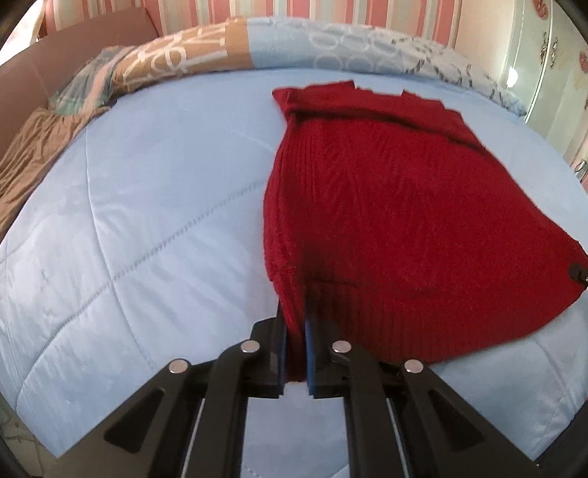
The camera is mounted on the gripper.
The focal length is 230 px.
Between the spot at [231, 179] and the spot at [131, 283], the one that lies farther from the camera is the spot at [231, 179].
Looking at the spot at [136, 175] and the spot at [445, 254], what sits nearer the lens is the spot at [445, 254].
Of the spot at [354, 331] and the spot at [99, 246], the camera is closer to the spot at [354, 331].
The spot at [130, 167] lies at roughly 31.3 centimeters from the camera.
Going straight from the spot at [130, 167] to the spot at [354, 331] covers 40.1 centimeters.
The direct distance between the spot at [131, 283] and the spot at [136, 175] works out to 19.5 centimeters.
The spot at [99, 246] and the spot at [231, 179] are 19.5 centimeters apart.
